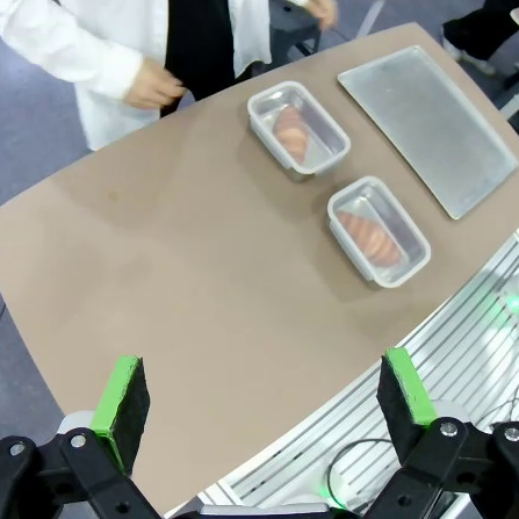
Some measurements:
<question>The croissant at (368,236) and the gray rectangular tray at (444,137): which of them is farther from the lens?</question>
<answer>The gray rectangular tray.</answer>
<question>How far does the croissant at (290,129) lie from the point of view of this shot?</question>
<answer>80.9 cm.</answer>
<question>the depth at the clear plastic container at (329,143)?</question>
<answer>79.9 cm.</answer>
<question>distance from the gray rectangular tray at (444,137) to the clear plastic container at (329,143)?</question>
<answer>30.7 cm.</answer>
